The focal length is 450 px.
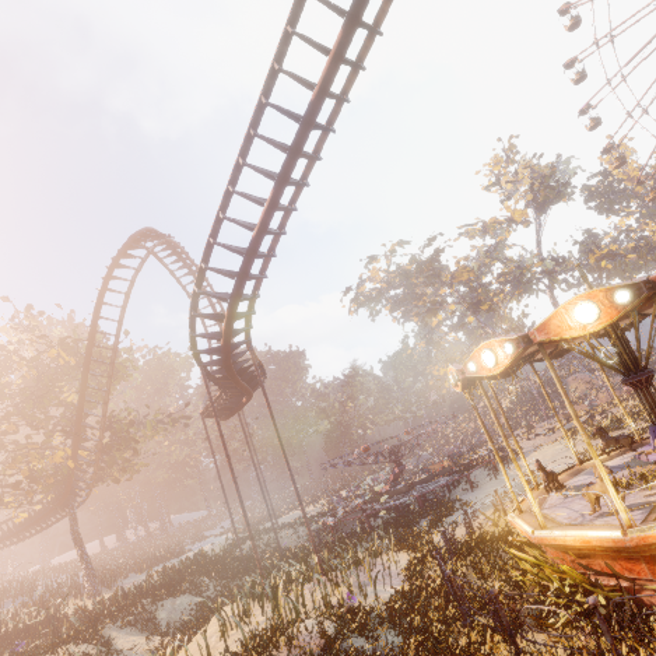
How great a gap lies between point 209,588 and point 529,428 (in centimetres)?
3116

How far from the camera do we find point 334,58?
11.3 m

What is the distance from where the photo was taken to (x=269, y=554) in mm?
27674

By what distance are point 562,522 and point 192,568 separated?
71.4 feet

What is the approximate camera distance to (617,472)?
10.1 meters

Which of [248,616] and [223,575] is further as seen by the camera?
[223,575]

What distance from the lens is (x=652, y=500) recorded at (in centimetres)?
805

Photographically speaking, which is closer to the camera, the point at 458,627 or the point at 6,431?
the point at 458,627

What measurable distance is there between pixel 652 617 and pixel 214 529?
237 ft

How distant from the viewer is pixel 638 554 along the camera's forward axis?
6.94 m

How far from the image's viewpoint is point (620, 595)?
24.4 ft

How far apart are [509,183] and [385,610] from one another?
2440 inches

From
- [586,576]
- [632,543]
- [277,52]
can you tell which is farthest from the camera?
[277,52]

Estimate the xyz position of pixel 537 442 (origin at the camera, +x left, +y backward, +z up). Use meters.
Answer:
(-14.81, -30.41, -8.07)

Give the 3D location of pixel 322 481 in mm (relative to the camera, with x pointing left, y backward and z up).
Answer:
(651, -73451, -25368)

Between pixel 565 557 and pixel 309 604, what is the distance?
846 centimetres

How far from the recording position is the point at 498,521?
14.6 meters

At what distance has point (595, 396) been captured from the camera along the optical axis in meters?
42.1

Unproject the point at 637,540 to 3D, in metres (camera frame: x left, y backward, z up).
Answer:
(-4.88, -6.69, -3.35)

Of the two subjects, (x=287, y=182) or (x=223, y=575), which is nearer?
(x=287, y=182)

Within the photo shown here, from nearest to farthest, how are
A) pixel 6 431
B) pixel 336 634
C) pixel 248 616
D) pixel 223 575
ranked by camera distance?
pixel 336 634, pixel 248 616, pixel 223 575, pixel 6 431

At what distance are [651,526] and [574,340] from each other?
6497 millimetres

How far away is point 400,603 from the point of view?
11.5 m
